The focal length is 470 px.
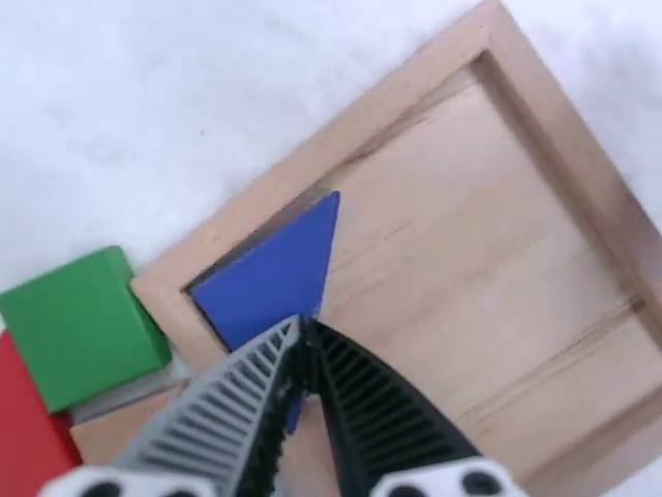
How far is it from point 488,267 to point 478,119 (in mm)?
38

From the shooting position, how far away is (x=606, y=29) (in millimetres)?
115

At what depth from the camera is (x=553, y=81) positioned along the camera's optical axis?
0.112 metres

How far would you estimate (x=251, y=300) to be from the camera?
12.2 centimetres

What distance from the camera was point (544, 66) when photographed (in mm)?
112

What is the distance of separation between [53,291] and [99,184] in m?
0.030

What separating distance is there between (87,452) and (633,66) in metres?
0.174

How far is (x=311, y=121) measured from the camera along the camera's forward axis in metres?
0.122

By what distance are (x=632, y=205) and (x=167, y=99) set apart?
0.397 ft

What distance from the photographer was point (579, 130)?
114 millimetres

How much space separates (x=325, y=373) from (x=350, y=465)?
2.4 centimetres

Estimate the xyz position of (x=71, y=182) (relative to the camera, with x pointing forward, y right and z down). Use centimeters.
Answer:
(12.8, -7.1, -1.8)

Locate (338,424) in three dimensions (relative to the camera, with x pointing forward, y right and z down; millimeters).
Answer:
(91, 1, 34)

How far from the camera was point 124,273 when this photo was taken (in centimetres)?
12.5

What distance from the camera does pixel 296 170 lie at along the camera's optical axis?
0.389 feet

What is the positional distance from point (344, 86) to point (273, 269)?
0.051m

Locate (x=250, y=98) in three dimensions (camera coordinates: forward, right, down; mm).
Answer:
(122, -21, -39)

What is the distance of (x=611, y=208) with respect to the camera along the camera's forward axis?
116 millimetres
